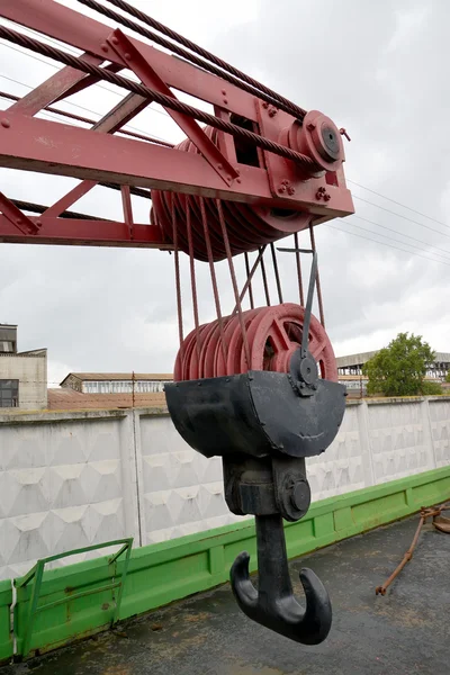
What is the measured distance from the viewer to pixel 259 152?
249 centimetres

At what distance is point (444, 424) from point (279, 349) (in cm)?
720

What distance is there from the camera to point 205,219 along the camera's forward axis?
2.51 m

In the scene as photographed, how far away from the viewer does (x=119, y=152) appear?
2.01 m

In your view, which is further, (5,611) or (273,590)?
(5,611)

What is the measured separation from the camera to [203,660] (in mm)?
3053

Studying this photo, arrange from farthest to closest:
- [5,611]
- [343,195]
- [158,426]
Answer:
[158,426] > [5,611] > [343,195]

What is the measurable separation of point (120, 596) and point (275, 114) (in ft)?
10.3

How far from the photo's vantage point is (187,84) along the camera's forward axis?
2295 mm

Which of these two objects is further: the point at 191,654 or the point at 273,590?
the point at 191,654

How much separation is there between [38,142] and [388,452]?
6564 mm

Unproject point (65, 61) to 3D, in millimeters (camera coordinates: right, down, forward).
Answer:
(-544, -943, 1792)

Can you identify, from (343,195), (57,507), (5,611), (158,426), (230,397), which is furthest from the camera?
(158,426)

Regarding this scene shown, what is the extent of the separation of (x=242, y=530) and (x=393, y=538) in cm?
196

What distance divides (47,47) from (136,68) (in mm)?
445

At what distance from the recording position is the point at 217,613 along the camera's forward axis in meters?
3.70

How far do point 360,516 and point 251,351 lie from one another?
14.3ft

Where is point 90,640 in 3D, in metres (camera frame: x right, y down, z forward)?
(-0.87, 1.96, 3.40)

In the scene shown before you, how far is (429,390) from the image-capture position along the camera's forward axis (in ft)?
120

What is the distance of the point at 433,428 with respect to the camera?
827 cm

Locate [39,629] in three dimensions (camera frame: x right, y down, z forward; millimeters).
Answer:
(-1149, 1812, 3258)

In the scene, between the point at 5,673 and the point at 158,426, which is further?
the point at 158,426

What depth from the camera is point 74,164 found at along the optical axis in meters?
1.90
